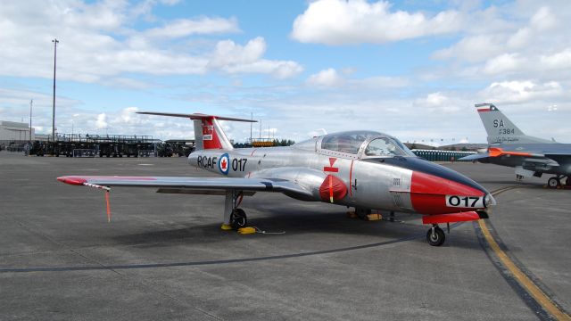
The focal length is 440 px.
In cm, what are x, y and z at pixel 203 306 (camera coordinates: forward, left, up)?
(498, 92, -165)

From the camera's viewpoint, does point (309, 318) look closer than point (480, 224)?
Yes

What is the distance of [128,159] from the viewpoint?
172 ft

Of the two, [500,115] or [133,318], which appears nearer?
[133,318]

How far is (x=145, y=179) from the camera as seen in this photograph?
8906 mm

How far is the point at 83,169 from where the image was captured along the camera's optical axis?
2959 centimetres

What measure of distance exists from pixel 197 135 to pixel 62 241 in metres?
7.57

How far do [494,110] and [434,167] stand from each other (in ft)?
73.4

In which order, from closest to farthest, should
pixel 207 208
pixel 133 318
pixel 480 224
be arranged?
pixel 133 318
pixel 480 224
pixel 207 208

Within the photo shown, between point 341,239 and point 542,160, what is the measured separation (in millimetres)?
19397

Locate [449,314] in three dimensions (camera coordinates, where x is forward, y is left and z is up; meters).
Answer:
(4.84, -1.80, -1.69)

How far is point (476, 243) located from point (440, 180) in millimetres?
1828

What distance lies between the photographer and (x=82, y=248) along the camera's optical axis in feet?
25.8

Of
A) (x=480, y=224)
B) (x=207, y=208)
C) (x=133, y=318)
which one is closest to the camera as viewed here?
(x=133, y=318)

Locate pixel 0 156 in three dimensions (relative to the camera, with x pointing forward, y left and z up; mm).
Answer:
(57000, 36867, 519)

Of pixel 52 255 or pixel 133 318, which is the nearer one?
pixel 133 318

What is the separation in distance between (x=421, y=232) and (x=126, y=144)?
55608 millimetres

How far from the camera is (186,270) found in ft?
21.4

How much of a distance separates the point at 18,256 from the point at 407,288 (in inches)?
240

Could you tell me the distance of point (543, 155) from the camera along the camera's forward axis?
77.5 ft

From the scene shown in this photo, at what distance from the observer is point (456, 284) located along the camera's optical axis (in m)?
6.00

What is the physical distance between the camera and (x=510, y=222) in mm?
11930

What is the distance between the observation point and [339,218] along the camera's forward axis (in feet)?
39.8
